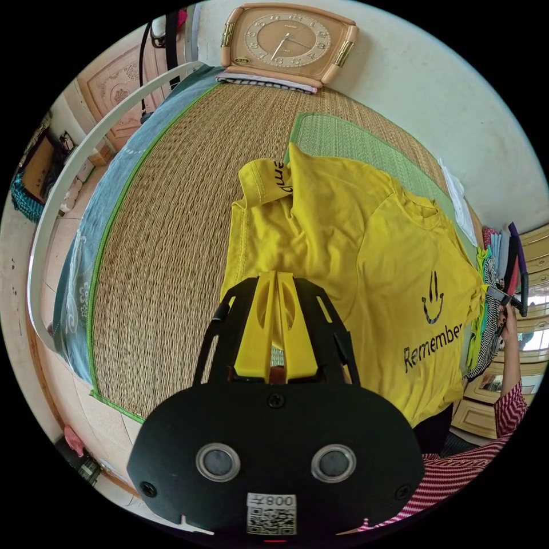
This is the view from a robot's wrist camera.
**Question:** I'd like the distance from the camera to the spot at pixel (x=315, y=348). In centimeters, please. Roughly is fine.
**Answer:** The spot at pixel (x=315, y=348) sits about 7 centimeters away.

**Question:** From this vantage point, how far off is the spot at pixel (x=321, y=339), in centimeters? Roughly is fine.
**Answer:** Looks like 7 centimeters.

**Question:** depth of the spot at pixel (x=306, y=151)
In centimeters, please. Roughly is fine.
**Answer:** 22 centimeters or so.

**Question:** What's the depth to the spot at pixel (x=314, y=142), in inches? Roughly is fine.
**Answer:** The camera is 9 inches from the spot at pixel (x=314, y=142).

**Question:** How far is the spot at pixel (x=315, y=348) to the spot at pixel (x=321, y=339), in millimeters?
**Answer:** It comes to 6 millimeters.

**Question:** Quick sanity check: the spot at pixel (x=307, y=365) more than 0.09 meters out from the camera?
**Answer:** no

